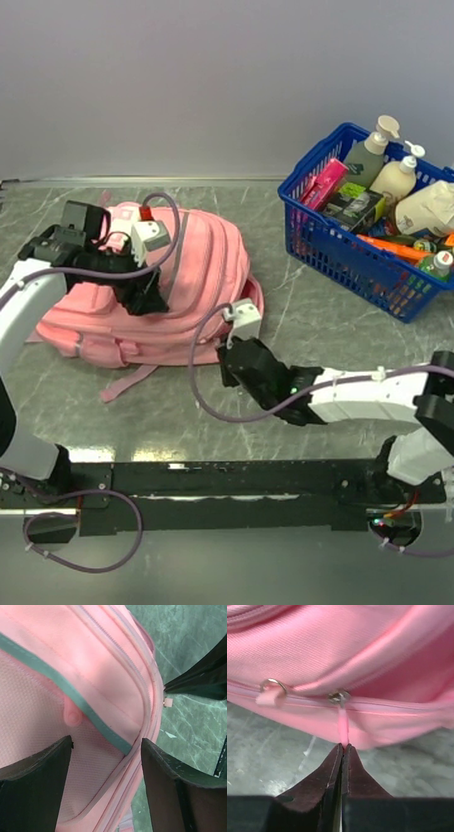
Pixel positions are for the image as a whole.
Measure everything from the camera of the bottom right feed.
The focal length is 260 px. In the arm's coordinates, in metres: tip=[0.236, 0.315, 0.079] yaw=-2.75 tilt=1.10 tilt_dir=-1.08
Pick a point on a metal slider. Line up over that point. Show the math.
Metal slider: pixel (337, 697)
Where the gripper would land: (363, 760)
Gap right in the picture ≈ 0.001 m
Gap up in the picture ≈ 0.028 m
Picture right, in the arm's axes = (cos(yaw), sin(yaw)) = (cos(-2.75), sin(-2.75)) = (-0.924, -0.382)
Picture up, in the arm's axes = (-sin(yaw), cos(yaw)) = (0.382, -0.924)
Move = gap right × picture right + gap up × picture up = 0.001 × (-0.924, -0.382) + 0.028 × (0.382, -0.924) = (0.010, -0.026) m
Goal = tip + move = (0.236, 0.315) + (0.010, -0.026) = (0.246, 0.289) m
Distance to move = √(0.010² + (-0.026)²) = 0.028 m
Already lined up (within 0.02 m)? 0.028 ≥ 0.02, so no
